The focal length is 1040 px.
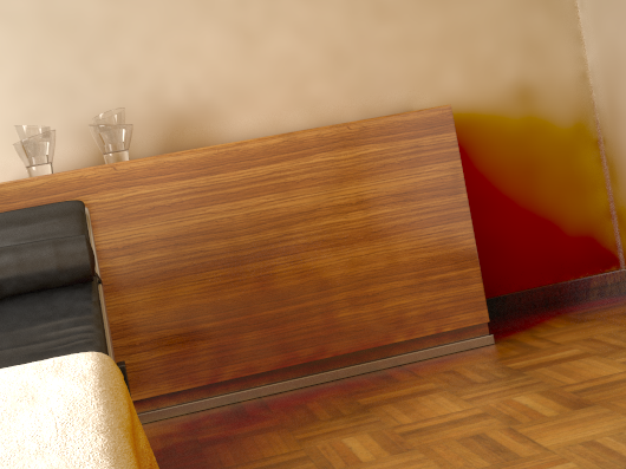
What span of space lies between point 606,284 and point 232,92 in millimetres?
1768

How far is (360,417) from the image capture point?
3.18 metres

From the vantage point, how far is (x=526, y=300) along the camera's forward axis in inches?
171

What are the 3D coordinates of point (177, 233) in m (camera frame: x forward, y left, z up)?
(3.62, 0.47, 0.01)

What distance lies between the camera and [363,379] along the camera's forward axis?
3.68m

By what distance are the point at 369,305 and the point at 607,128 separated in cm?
136

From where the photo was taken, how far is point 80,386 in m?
1.81

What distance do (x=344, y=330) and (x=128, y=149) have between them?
100 centimetres

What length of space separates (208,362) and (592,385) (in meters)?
1.32

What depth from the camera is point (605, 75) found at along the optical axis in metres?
4.25

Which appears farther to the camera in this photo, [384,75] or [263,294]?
[384,75]

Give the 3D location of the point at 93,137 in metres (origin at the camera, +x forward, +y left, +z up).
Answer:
(3.69, 0.78, 0.34)

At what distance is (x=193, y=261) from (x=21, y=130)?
75cm

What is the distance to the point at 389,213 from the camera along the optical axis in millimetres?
3764

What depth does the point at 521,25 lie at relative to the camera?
430cm

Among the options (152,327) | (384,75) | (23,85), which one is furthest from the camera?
(384,75)

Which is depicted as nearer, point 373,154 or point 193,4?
point 373,154

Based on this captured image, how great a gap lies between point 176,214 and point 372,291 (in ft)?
2.47

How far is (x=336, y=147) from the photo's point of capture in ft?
12.2

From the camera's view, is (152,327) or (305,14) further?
(305,14)

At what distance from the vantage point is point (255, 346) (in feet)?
12.1

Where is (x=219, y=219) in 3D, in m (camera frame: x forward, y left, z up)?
(3.64, 0.33, 0.05)

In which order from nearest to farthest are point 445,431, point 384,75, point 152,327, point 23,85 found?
point 445,431, point 152,327, point 23,85, point 384,75
